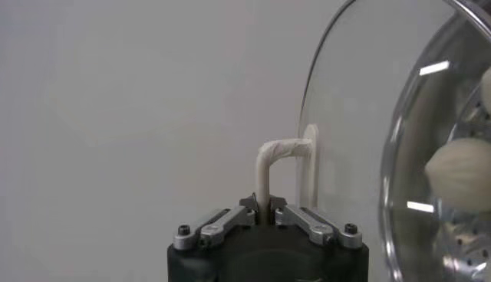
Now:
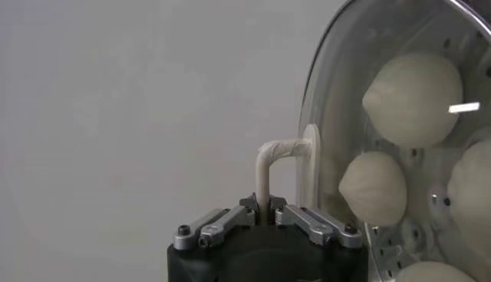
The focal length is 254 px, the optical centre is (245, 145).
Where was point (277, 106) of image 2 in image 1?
[349, 96]
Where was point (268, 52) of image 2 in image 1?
[348, 43]
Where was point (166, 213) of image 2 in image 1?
[228, 179]
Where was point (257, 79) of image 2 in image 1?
[333, 68]
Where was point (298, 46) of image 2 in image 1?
[380, 41]
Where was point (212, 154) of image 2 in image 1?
[279, 132]
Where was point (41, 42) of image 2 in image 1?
[145, 10]
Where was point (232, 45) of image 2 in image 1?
[314, 33]
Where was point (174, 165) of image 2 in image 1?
[242, 136]
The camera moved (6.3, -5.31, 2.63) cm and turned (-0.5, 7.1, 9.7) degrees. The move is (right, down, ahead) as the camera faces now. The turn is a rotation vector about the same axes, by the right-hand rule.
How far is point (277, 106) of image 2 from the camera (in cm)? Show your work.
In image 1: (349, 96)
Lens distortion: small
Without the rotation = (349, 96) rotated by (0.5, -7.1, -9.7) degrees = (305, 82)
Disparity in x = 305 - 277 = 28 px
Pixels from centre = 305 - 245 = 60 px
Depth = (focal length × move right - pixels from centre × move ahead) / disparity = (254 × 6.3 - 60 × 2.63) / 28 = (1600.2 - 157.8) / 28 = 1442.4 / 28 = 51.5 cm
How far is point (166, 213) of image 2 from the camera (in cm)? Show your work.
In image 1: (228, 179)
Lens distortion: small
Without the rotation = (228, 179) rotated by (0.5, -7.1, -9.7) degrees = (202, 182)
Disparity in x = 202 - 166 = 36 px
Pixels from centre = 202 - 245 = -43 px
Depth = (focal length × move right - pixels from centre × move ahead) / disparity = (254 × 6.3 - (-43) × 2.63) / 36 = (1600.2 - (-113.09)) / 36 = 1713.29 / 36 = 47.6 cm
